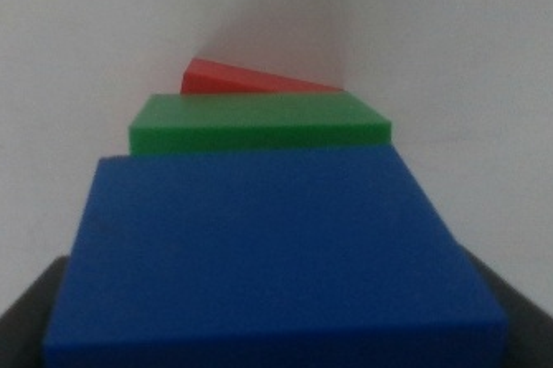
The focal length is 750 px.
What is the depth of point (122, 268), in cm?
11.6
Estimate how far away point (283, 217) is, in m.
0.136
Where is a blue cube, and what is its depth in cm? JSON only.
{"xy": [269, 269], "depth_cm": 11.8}
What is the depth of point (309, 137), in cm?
19.9
